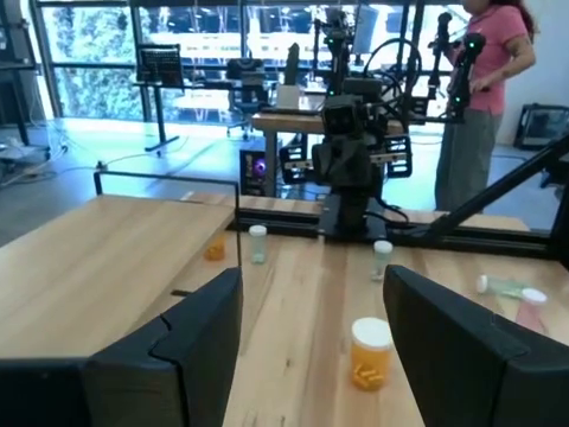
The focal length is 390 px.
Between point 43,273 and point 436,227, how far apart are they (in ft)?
2.024

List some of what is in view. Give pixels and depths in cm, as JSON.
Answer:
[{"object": "orange bottle", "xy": [371, 351], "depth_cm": 38.5}, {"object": "person", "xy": [481, 83], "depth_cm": 190.2}]

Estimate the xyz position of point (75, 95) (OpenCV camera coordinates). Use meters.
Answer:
(-2.473, -1.393, 4.469)

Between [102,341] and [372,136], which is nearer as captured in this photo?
[102,341]

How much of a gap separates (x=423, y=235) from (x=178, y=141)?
13.524 ft

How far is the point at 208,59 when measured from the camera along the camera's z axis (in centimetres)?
395.8

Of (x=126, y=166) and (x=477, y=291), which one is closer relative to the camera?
(x=477, y=291)

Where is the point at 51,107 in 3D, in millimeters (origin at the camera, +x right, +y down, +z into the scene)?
(-2774, -1262, 4492)

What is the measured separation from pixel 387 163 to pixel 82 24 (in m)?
4.713

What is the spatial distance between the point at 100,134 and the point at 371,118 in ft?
15.809

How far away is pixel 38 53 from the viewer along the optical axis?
413.8cm

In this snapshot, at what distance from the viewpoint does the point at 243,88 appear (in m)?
3.838

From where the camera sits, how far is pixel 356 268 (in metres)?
0.639

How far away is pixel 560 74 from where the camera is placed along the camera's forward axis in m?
3.673

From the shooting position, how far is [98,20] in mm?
4068

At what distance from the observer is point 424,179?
3347 millimetres

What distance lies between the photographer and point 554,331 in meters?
0.505

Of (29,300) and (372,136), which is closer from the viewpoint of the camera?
(29,300)
